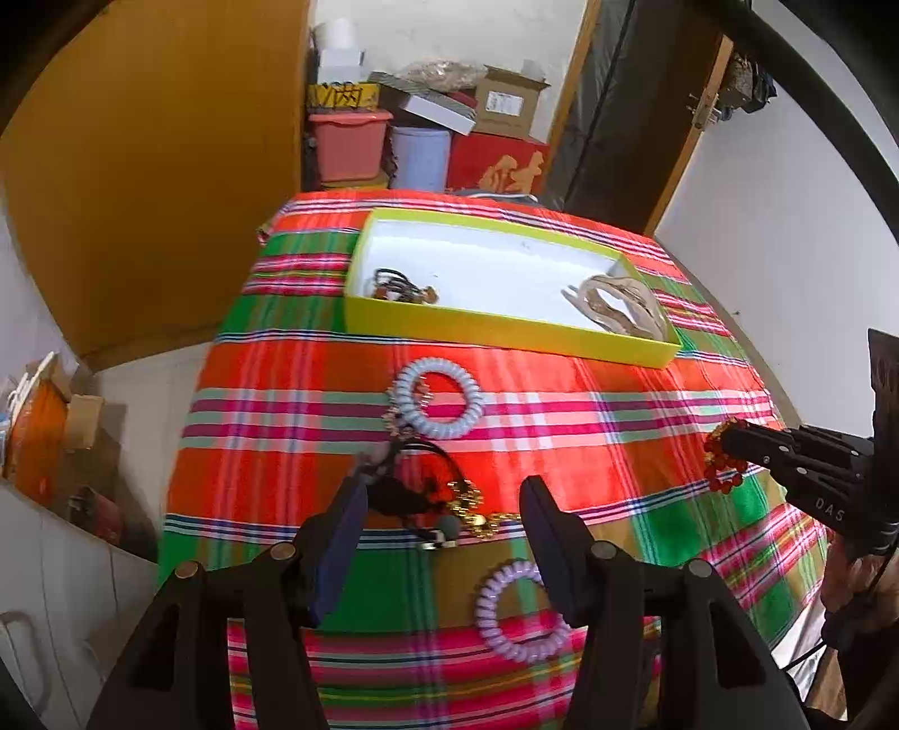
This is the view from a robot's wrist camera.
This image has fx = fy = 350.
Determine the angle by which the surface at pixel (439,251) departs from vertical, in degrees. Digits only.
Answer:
89
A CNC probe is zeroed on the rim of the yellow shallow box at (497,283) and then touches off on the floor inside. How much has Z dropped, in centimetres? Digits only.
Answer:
3.0
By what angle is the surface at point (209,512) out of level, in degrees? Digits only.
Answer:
0
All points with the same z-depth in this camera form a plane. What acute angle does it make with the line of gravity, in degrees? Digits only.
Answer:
48
